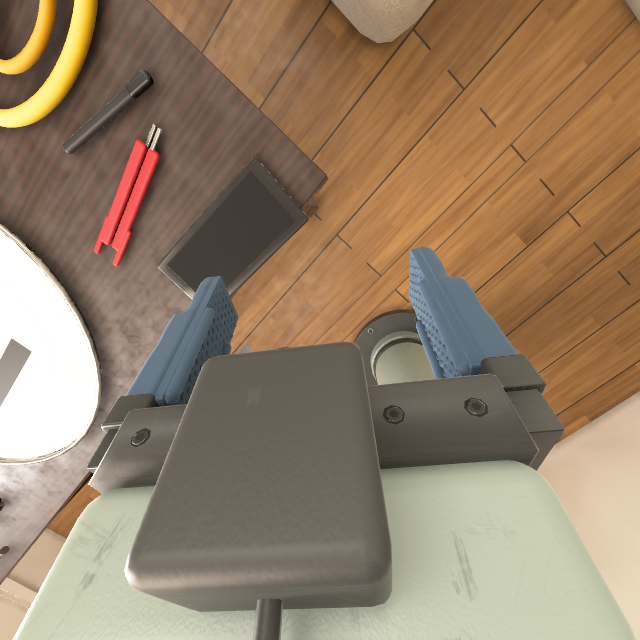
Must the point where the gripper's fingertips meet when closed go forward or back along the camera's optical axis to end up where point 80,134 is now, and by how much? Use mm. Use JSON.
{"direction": "forward", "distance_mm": 345}

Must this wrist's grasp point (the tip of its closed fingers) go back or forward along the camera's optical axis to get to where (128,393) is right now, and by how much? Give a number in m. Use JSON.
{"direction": "back", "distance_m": 0.059}

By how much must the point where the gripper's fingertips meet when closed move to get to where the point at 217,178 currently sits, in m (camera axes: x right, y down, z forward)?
(-0.179, -0.230, 0.368)

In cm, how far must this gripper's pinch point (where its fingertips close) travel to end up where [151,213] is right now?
53.4

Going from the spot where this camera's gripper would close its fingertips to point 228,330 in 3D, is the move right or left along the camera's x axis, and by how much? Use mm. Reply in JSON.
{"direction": "left", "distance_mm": 45}

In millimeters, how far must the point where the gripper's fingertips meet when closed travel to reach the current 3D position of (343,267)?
1210

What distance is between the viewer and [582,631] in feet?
0.13

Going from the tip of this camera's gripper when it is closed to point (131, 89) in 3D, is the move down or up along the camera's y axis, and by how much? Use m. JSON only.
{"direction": "up", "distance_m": 0.346}

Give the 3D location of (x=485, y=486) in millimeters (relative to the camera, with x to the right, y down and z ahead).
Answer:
(29, 29, 53)

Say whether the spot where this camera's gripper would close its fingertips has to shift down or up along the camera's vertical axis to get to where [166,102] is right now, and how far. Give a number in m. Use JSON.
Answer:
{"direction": "up", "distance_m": 0.339}

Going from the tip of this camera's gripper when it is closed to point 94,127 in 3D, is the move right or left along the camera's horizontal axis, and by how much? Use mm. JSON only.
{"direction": "left", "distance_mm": 374}

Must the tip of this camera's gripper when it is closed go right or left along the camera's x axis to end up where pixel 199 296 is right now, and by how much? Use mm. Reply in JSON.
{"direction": "left", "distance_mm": 54}

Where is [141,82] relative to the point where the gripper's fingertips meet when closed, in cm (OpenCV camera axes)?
(-27.8, -35.4, 31.1)

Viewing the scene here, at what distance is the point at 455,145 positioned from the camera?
1.15 meters

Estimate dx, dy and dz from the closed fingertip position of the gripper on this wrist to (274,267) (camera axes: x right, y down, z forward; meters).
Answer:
(-0.206, -0.221, 1.206)

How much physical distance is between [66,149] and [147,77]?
192 mm

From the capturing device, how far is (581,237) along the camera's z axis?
123.6 centimetres

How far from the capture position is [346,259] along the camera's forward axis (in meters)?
1.33
